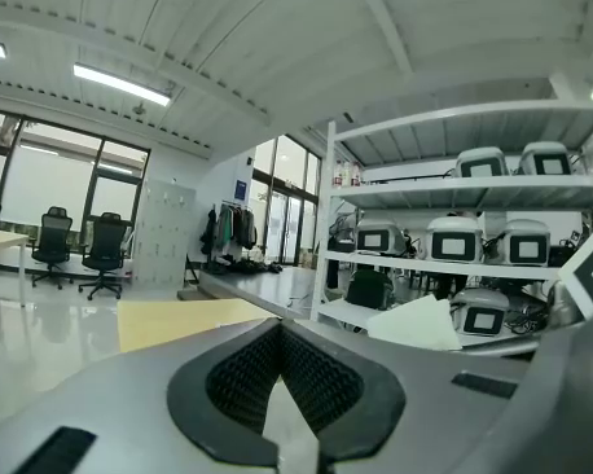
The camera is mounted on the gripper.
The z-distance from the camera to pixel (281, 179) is 585.5 cm.
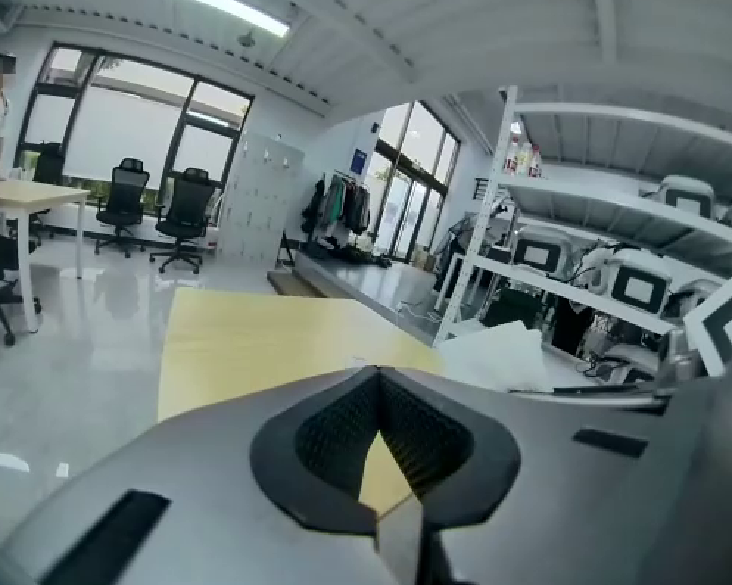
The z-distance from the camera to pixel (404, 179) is 499.7 cm.
